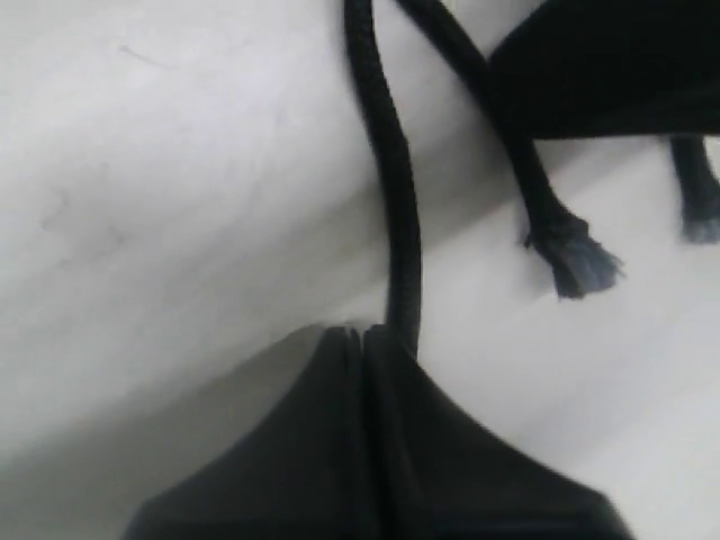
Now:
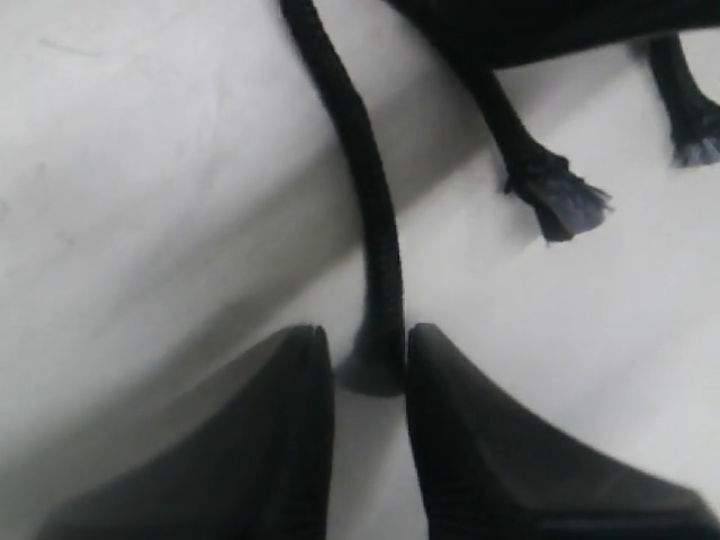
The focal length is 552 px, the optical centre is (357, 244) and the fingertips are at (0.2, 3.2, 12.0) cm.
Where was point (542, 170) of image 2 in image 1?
[563, 230]
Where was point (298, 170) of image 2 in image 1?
[337, 200]
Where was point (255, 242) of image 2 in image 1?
[290, 263]
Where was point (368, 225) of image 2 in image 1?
[395, 259]
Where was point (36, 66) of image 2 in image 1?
[113, 71]
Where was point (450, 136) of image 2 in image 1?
[481, 187]
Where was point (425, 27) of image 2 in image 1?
[474, 84]
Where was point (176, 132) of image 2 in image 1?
[231, 150]
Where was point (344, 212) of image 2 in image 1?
[374, 246]
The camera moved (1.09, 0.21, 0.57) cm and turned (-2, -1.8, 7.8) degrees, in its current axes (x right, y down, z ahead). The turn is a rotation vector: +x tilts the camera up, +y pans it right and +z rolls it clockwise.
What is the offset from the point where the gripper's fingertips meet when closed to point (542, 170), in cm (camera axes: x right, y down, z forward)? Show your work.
Match in image 1: (563, 230)
Lens distortion: small
Corrected for the turn = (563, 230) rotated by (2, 1.8, -7.8) degrees = (578, 181)
Shift in x = 578 - 542 = 36 px
Pixels from centre = 578 - 357 = 221 px
Depth = (focal length * move right - pixels from centre * move ahead) / shift = (552 * 1.09 - 221 * 0.57) / 36 = (601.68 - 125.97) / 36 = 475.71 / 36 = 13.2 cm
Right of the camera = (x - centre x) * depth / focal length = (542 - 357) * 13.2 / 552 = 4.4 cm
Down from the camera = (y - centre y) * depth / focal length = (170 - 244) * 13.2 / 552 = -1.8 cm
From the fingertips = (right, down, depth) - fingertips = (4.4, -1.8, 13.2) - (0.2, 3.2, 12.0) = (4.2, -5.0, 1.2) cm
Is that point where the fingertips would close? no
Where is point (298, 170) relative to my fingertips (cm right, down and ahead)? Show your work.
Match in image 1: (337, 200)
Lens distortion: small
Corrected for the turn = (337, 200) rotated by (2, 1.8, -7.8) degrees = (347, 183)
Shift in x = 347 - 298 = 49 px
Pixels from centre = 347 - 357 = -10 px
Depth = (focal length * move right - pixels from centre * move ahead) / shift = (552 * 1.09 - (-10) * 0.57) / 49 = (601.68 - (-5.7)) / 49 = 607.38 / 49 = 12.4 cm
Right of the camera = (x - centre x) * depth / focal length = (298 - 357) * 12.4 / 552 = -1.3 cm
Down from the camera = (y - centre y) * depth / focal length = (170 - 244) * 12.4 / 552 = -1.7 cm
From the fingertips = (right, down, depth) - fingertips = (-1.3, -1.7, 12.4) - (0.2, 3.2, 12.0) = (-1.5, -4.9, 0.4) cm
Is that point where the fingertips would close? no
